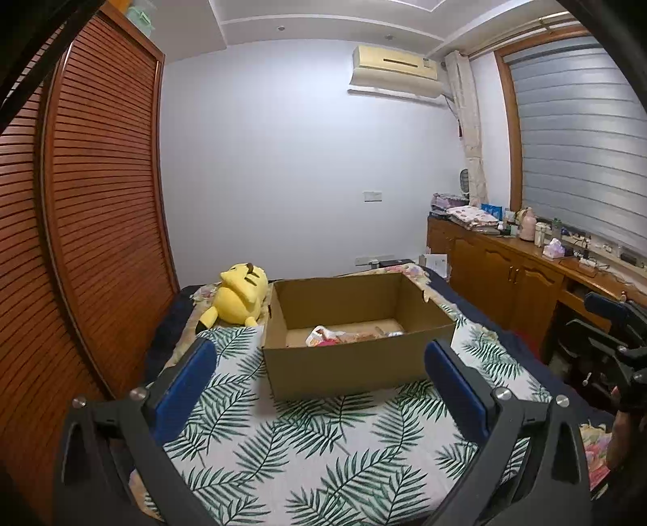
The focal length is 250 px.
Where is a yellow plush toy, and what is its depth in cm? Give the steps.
Position in the image: (239, 298)
Endpoints: (214, 294), (259, 315)
Size in the image = sqrt((259 - 214)**2 + (315 - 294)**2) = 50 px
Physical size ~ 22.0 cm
Distance = focal length * physical size / size in the image = 250 * 22.0 / 50 = 110.0 cm
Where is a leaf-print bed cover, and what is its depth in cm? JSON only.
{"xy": [378, 457], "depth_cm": 26.3}
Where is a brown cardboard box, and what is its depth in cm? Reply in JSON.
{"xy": [351, 304], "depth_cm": 57.8}
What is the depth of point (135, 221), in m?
0.796
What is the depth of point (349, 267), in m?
2.382
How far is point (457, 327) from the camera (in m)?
0.541
